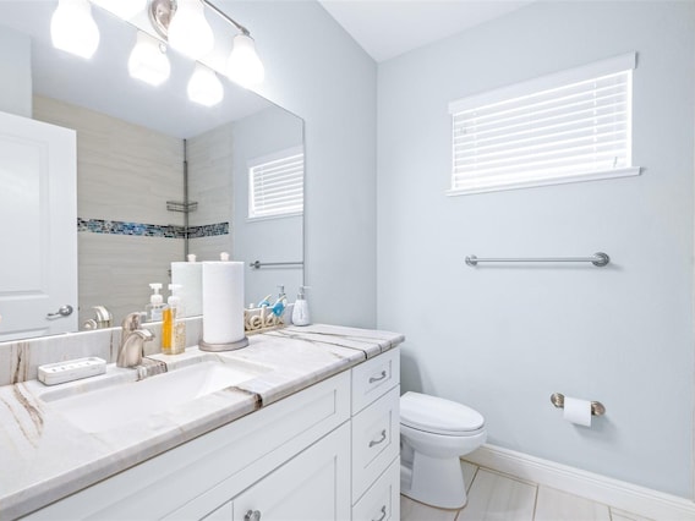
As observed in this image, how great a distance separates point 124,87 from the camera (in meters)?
1.09

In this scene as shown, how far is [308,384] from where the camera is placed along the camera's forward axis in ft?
3.07

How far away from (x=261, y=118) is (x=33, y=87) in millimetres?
801

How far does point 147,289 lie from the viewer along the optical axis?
113 cm

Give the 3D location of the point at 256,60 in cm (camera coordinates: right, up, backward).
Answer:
(-36, 79, -138)

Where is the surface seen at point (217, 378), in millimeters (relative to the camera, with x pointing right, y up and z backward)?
(-405, -367, -1078)

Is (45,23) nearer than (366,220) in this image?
Yes

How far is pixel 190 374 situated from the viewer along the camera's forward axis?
1.06 metres

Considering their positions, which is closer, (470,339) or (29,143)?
(29,143)

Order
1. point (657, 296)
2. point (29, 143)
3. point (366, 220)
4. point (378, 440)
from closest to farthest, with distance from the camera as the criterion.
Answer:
point (29, 143) < point (378, 440) < point (657, 296) < point (366, 220)

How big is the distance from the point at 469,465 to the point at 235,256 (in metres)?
1.75

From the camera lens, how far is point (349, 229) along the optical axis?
208 cm

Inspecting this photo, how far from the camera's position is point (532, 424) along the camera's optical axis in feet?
6.07

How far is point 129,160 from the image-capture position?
3.57ft

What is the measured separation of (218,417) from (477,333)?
165 cm

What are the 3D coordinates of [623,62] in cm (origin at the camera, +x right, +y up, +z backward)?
(126, 91, -162)

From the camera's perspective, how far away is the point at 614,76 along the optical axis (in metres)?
1.67

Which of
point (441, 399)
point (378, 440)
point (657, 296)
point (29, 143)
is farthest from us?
point (441, 399)

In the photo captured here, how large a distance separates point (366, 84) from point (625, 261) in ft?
5.71

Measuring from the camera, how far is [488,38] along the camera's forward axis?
1.97 metres

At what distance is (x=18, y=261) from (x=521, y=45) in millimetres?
2332

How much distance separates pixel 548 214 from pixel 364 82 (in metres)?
1.36

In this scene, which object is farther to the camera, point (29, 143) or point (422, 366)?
point (422, 366)
